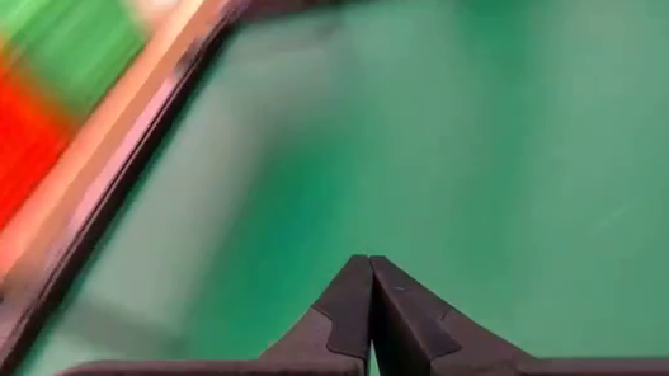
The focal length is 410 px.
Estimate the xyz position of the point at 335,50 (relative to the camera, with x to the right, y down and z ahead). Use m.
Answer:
(0.001, -0.157, 0.478)

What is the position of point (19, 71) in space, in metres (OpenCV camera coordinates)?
(-0.187, -0.069, 0.243)

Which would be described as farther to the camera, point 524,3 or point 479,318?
point 524,3

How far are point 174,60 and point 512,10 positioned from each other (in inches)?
12.12

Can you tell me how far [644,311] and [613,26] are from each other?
0.237 m

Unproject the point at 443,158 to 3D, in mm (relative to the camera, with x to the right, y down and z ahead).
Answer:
(86, -23, 327)

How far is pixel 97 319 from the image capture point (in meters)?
0.383

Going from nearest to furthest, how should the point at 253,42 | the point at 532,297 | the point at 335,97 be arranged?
the point at 532,297 → the point at 335,97 → the point at 253,42

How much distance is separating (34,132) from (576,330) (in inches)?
13.36

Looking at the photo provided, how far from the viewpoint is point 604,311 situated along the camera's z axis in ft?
0.723

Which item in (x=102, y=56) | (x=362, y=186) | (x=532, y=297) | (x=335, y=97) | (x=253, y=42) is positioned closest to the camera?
(x=532, y=297)

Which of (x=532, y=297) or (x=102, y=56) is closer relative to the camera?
(x=532, y=297)

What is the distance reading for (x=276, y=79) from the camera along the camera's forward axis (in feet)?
1.626

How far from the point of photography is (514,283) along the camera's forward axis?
248 mm

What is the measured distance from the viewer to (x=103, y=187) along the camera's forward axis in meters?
0.484

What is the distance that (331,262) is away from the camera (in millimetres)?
312

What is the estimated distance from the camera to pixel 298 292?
1.012 ft

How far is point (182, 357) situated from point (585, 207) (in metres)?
0.310

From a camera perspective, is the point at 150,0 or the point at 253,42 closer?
the point at 150,0

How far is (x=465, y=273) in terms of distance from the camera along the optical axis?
10.41 inches

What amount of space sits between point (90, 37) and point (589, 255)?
0.343 m

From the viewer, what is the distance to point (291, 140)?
41.8cm

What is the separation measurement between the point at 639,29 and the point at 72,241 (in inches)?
22.50
